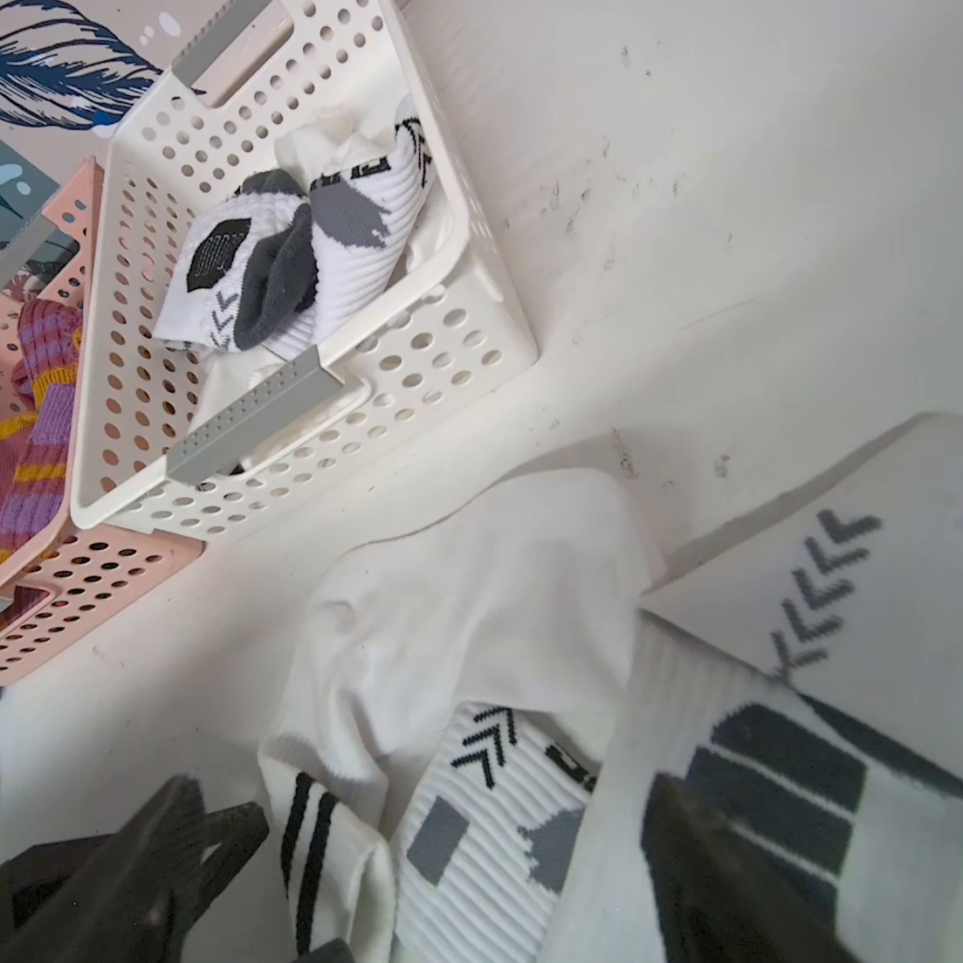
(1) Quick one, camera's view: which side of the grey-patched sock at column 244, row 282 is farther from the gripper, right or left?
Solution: left
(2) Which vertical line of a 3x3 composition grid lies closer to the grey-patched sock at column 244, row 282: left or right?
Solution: left
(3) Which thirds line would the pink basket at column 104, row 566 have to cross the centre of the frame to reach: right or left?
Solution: right
